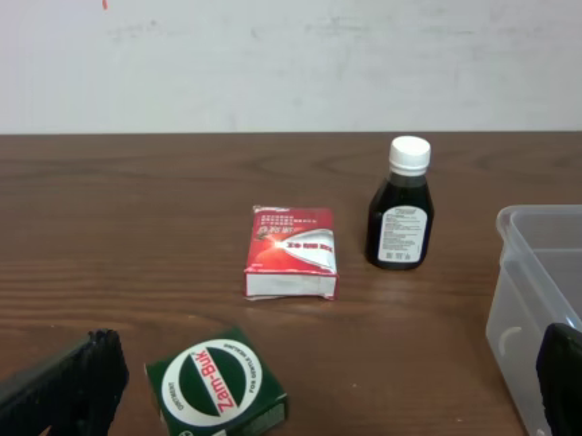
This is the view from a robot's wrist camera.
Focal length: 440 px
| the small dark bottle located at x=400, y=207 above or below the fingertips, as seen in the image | Above |
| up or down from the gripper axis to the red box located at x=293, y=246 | Down |
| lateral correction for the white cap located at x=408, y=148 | Right |
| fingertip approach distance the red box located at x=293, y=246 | 220 millimetres |
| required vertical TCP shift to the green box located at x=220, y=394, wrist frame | 132 millimetres down |
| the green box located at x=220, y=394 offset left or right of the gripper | 55 millimetres to the left |
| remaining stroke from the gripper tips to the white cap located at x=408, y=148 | 236 millimetres |
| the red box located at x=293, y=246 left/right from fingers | 22 millimetres to the left |
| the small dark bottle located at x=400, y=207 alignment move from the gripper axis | 62 millimetres to the right / 87 millimetres down |
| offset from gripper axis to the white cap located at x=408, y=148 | 65 millimetres to the right / 40 millimetres down |
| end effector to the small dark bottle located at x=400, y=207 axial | 231 millimetres |
